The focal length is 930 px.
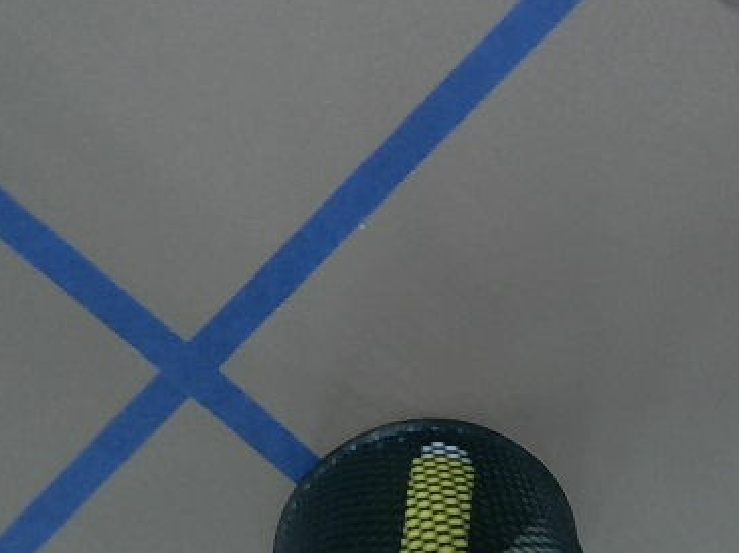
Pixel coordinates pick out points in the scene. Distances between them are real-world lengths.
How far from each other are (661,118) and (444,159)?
0.052 metres

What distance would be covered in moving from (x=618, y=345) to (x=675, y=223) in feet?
0.110

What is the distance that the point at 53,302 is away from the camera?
0.757 ft

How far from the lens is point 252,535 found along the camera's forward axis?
0.815ft

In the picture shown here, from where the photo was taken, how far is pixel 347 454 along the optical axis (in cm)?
23.9

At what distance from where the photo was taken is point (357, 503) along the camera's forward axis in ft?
0.700

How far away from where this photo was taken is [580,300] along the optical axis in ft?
0.765

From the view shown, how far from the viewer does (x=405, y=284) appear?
0.231 metres

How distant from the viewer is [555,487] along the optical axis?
243 mm

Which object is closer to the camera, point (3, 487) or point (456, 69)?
point (456, 69)

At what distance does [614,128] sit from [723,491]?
0.339 feet

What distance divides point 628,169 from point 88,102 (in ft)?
0.421

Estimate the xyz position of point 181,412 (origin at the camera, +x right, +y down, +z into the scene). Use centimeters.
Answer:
(-4.8, 3.5, 23.9)

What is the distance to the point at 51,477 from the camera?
243mm

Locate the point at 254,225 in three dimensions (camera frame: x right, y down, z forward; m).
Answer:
(-0.028, -0.012, 0.227)

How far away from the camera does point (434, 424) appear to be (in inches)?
9.48

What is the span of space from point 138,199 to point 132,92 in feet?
0.082

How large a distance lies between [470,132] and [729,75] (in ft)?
0.205

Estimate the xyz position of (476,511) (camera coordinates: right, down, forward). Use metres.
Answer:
(0.024, 0.052, 0.203)

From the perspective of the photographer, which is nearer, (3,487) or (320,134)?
(320,134)

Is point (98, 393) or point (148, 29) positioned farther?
point (98, 393)
